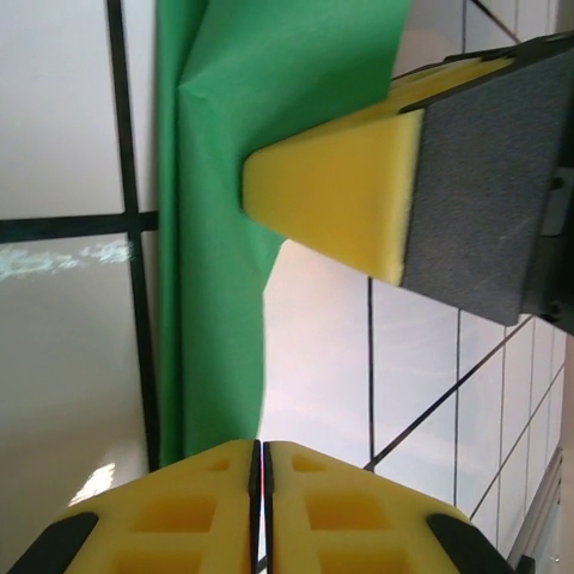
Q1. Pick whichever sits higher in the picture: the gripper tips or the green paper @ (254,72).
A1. In the picture, the green paper @ (254,72) appears higher than the gripper tips.

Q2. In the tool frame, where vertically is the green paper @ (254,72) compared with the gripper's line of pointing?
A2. 6.9 cm up relative to the gripper axis.

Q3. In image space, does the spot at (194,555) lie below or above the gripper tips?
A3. The spot at (194,555) appears below the gripper tips in the photo.

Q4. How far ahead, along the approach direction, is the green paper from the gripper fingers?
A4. Approximately 4.1 cm.

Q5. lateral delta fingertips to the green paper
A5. It comes to 0.2 cm left.

